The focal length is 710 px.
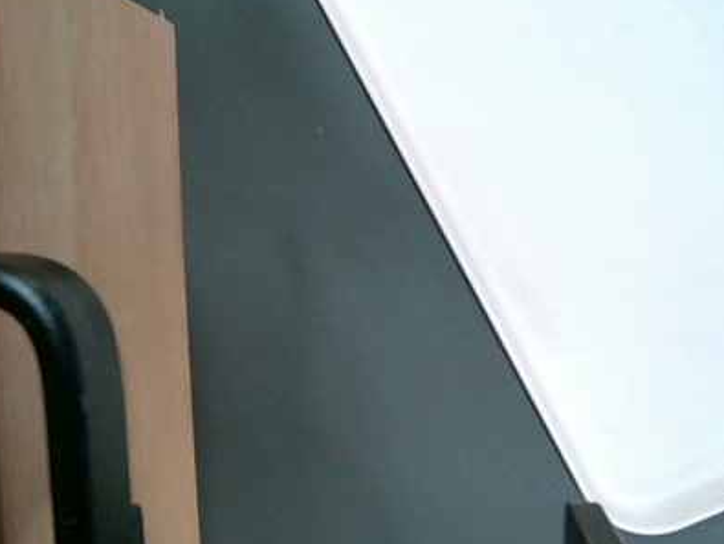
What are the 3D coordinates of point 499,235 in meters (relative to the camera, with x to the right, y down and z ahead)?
(0.070, -0.019, 0.359)

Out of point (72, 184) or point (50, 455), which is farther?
point (72, 184)

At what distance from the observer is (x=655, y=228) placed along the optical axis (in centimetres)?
34.2

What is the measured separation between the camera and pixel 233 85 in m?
0.385

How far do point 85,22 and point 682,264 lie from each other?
284 mm

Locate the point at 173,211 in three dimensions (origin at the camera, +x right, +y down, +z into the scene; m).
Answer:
(-0.061, -0.020, 0.230)

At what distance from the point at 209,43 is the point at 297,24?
50mm

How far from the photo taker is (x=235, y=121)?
38.7cm

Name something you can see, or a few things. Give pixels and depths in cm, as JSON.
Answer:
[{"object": "black bar handle", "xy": [74, 383], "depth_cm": 10.9}]

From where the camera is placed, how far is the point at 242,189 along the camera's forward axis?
39.0cm

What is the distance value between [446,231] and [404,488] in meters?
0.143

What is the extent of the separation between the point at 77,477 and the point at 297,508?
312mm

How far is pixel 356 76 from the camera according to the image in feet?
1.211

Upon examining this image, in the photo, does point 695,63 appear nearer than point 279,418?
Yes

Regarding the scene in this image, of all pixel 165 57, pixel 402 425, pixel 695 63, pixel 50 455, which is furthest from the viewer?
pixel 402 425

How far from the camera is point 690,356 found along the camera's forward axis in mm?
345

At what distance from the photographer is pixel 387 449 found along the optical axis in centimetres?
38.7

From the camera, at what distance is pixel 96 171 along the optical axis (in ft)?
0.612
